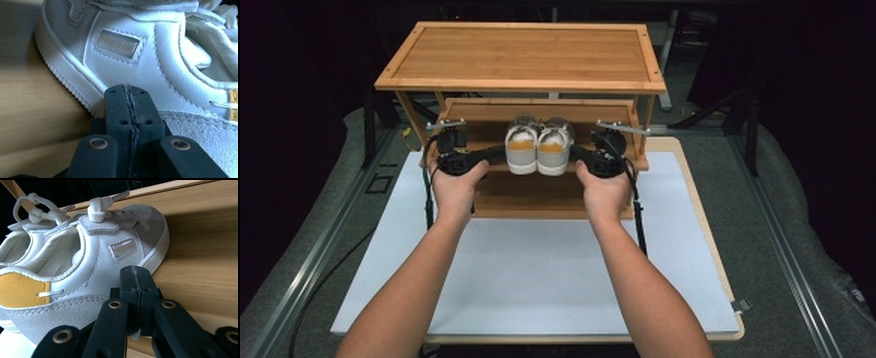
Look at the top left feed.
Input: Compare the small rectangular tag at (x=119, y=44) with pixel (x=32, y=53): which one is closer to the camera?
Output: I'd say the small rectangular tag at (x=119, y=44).
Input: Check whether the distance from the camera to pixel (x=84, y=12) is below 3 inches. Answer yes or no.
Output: No.
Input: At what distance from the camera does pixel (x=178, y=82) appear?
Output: The camera is 112 millimeters from pixel (x=178, y=82).
